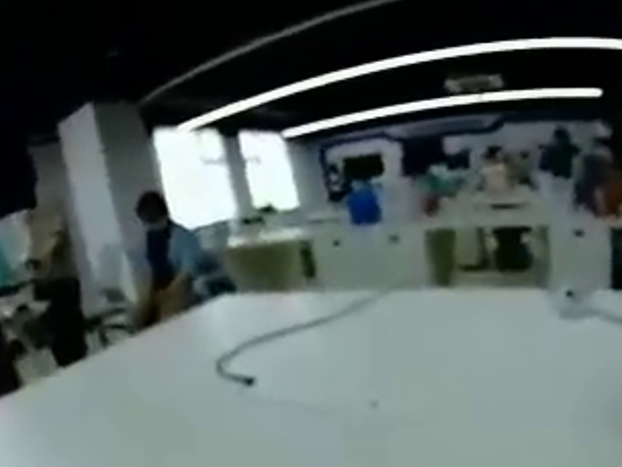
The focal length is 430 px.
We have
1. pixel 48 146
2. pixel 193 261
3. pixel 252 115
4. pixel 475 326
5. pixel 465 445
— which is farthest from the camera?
pixel 252 115

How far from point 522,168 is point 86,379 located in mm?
4553

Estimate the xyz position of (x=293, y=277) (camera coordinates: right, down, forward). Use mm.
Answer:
(-144, 364, 3573)

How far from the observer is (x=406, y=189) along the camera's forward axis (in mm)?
3307

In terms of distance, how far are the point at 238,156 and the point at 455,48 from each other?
3.086 meters

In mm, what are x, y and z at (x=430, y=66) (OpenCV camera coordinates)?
(1550, -2091, 4966)

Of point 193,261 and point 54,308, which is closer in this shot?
point 54,308

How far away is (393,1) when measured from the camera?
324.5 cm

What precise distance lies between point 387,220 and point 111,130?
8.574 feet

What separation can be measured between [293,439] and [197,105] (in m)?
5.096

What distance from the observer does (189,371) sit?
69.0 centimetres

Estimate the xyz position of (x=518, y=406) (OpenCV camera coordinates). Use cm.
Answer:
(25.6, 17.9, 44.3)

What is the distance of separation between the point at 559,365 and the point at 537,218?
2.098 metres

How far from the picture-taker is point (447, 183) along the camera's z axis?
419.5 cm

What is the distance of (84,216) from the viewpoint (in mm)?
3767

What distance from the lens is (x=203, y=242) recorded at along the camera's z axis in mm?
2748

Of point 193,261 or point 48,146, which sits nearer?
point 193,261

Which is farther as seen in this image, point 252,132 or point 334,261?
point 252,132

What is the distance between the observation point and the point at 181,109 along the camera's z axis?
4.976 metres

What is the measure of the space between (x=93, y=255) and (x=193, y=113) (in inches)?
87.29

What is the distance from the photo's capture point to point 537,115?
464.4 centimetres

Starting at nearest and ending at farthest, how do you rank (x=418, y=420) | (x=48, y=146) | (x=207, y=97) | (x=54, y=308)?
(x=418, y=420) < (x=54, y=308) < (x=48, y=146) < (x=207, y=97)

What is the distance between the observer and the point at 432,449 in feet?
1.272
